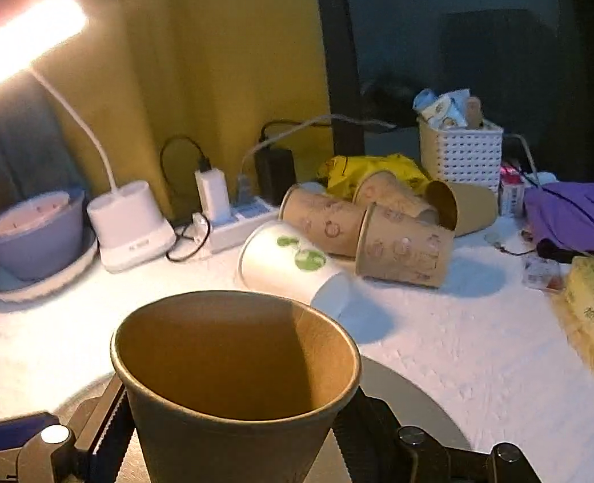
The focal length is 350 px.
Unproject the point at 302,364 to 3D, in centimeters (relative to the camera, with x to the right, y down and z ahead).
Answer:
(0.3, 4.2, 11.5)

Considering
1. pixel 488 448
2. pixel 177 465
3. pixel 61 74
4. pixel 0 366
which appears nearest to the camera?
pixel 177 465

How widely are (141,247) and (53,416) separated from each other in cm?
29.3

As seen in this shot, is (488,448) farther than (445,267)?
No

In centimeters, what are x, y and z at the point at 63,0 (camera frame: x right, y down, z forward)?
(-18.1, -21.4, 19.6)

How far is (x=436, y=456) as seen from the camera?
0.213ft

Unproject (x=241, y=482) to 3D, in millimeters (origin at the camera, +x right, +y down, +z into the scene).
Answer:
(-11, 58, 71)

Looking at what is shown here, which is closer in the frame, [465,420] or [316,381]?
[316,381]

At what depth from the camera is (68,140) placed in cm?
38.2

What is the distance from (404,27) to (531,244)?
1.367ft

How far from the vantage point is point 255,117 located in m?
0.421

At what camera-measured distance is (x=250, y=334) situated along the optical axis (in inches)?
4.79

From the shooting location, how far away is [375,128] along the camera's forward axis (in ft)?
1.619

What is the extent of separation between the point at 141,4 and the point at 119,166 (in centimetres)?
21.6

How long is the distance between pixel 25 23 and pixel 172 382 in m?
0.315

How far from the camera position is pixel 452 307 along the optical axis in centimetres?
28.7

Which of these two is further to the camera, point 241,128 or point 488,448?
point 241,128

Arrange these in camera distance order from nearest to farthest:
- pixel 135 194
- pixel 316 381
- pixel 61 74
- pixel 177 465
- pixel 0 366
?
pixel 177 465 → pixel 316 381 → pixel 0 366 → pixel 61 74 → pixel 135 194

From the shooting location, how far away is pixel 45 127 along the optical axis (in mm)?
359

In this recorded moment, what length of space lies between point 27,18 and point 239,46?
24.0 cm

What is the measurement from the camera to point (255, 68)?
0.388 m

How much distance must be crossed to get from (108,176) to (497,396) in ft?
1.560

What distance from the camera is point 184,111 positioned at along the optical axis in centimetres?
42.1
